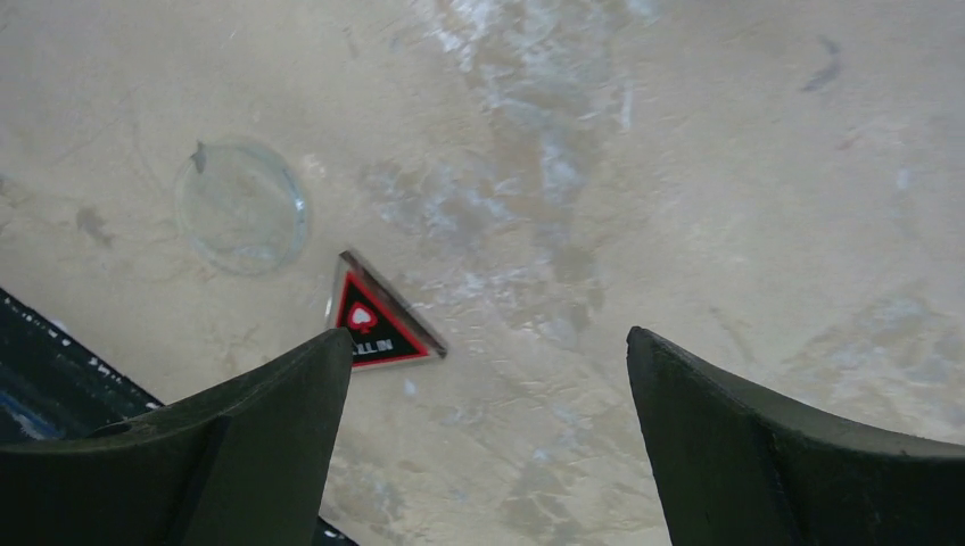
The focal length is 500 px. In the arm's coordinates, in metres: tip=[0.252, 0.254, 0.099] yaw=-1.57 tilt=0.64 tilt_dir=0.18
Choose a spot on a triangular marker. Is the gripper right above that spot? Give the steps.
Triangular marker: pixel (393, 336)
Where the gripper would land: (512, 301)
Gap right in the image ≈ -0.057 m
Gap up in the image ≈ -0.019 m
Image right, in the arm's axes = (cos(yaw), sin(yaw)) = (cos(-1.57), sin(-1.57)) = (0.001, -1.000)
Image up, in the arm's axes = (-sin(yaw), cos(yaw)) = (1.000, 0.001)
Move = gap right × image right + gap up × image up = -0.057 × (0.001, -1.000) + (-0.019) × (1.000, 0.001) = (-0.019, 0.057) m
New position = tip + move = (0.252, 0.254) + (-0.019, 0.057) = (0.233, 0.311) m
Distance to move = √((-0.019)² + 0.057²) = 0.060 m
Lined up (within 0.02 m)? 0.060 ≥ 0.02, so no
